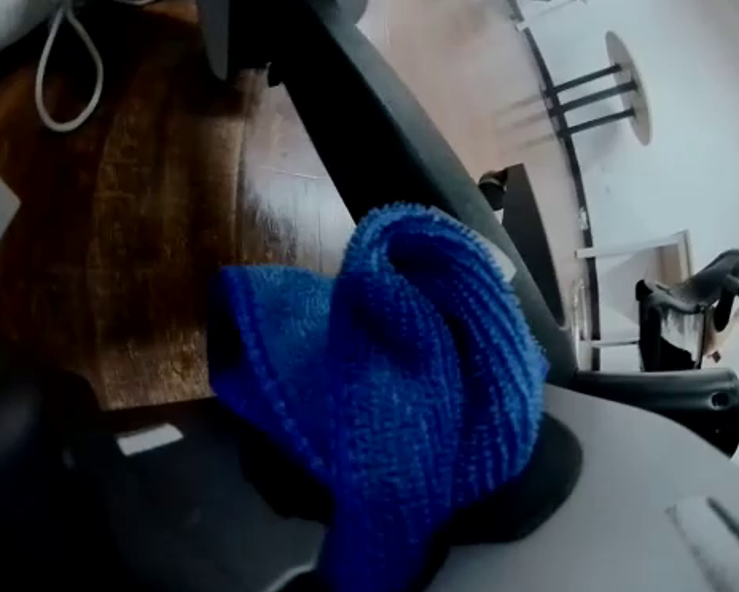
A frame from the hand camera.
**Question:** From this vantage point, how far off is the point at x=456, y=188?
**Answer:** About 8 cm

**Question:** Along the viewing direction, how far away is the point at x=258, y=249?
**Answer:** About 17 cm

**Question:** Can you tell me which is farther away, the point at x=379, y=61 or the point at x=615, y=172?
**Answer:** The point at x=615, y=172

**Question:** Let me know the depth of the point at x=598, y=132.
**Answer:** About 119 cm

